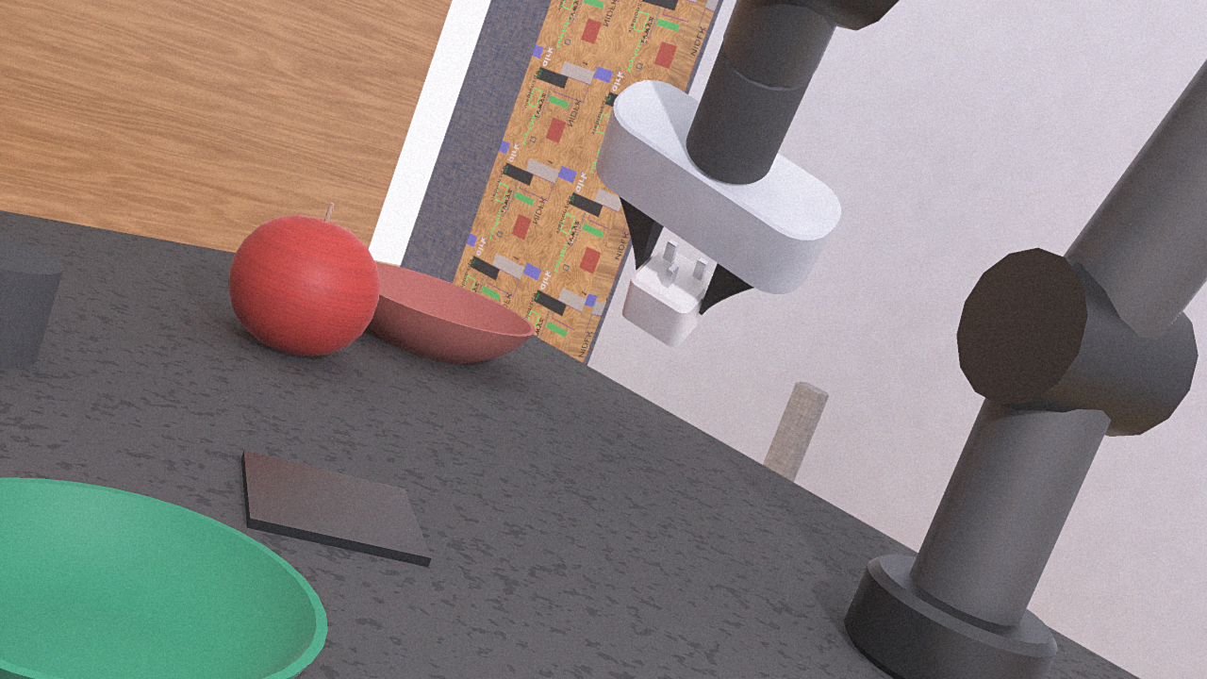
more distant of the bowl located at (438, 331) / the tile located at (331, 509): The bowl.
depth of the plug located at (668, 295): 780 mm.
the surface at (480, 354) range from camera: 765 mm.
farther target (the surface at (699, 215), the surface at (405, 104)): The surface at (405, 104).
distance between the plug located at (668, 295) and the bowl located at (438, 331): 141 mm.
